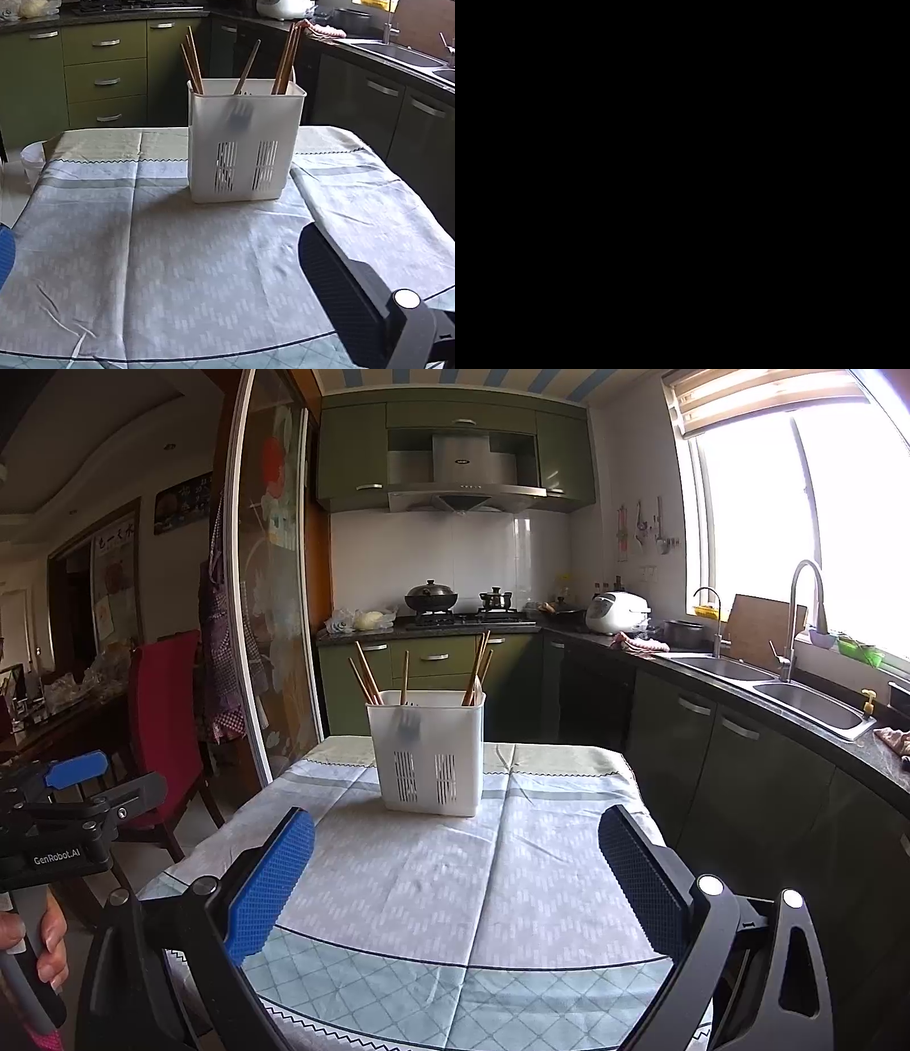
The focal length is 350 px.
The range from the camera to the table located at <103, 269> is 35.0 centimeters.
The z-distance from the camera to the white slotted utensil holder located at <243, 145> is 42.5 centimeters.
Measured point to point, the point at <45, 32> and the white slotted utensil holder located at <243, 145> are 149.3 centimeters apart.
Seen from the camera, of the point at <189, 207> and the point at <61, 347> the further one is the point at <189, 207>.
